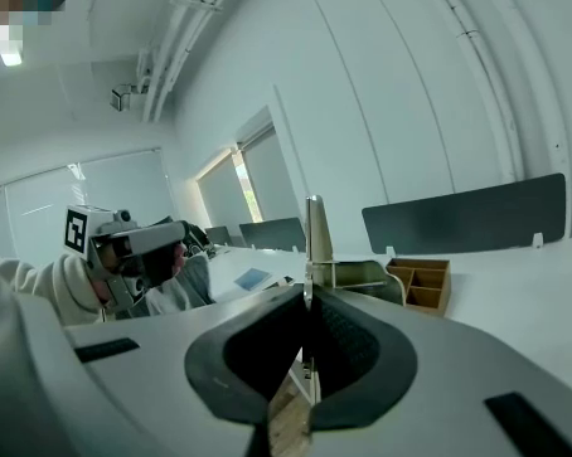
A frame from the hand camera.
What's the range from the camera to the spot at (242, 58)? Roughly is fine. Tell me briefly.
Answer: Around 43 inches.
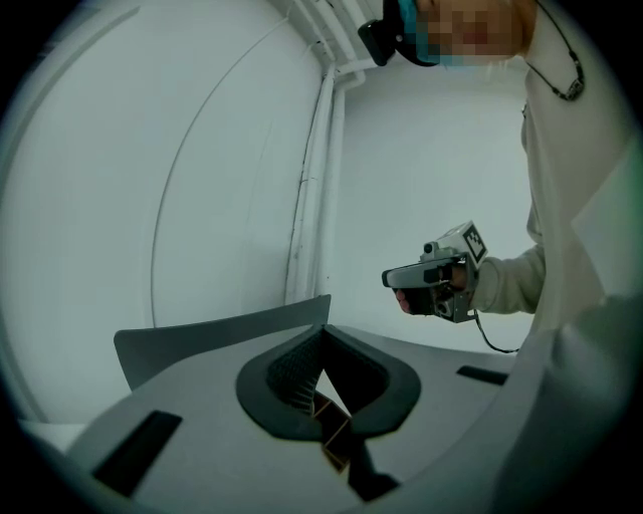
What's the range from the camera to the spot at (430, 239)? Roughly is fine. Tell me briefly.
Answer: Around 30 inches.
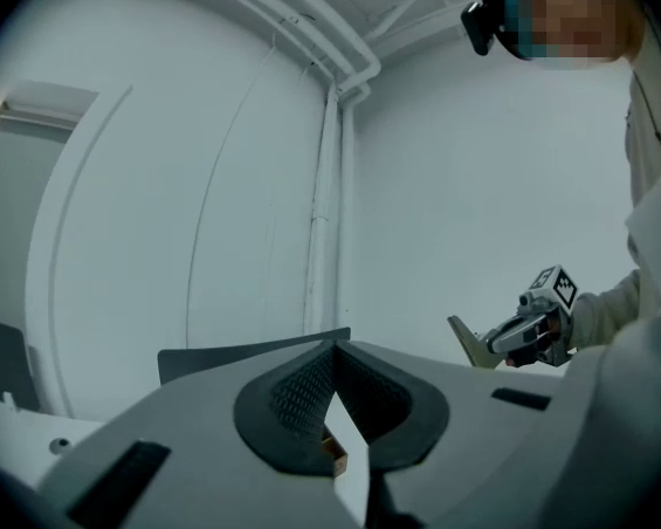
What's the range from the camera to the spot at (484, 266)? Roughly is fine. Tell me briefly.
Answer: Around 28 inches.
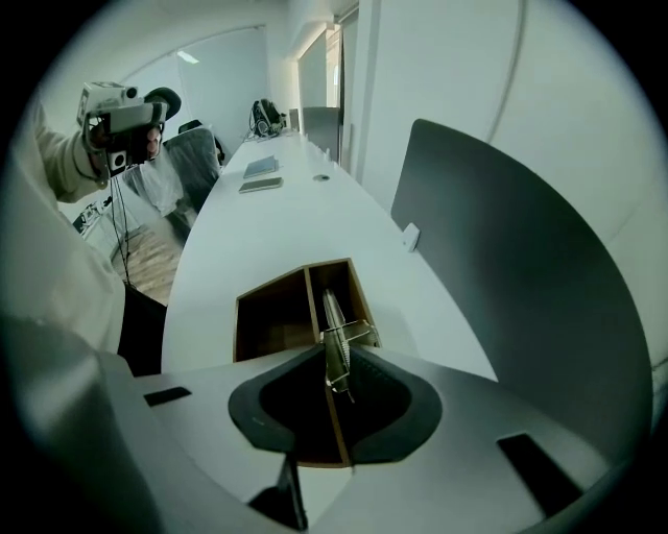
What's the range from the camera to the spot at (416, 240)? Roughly is fine. Tell me briefly.
Answer: Around 13 inches.
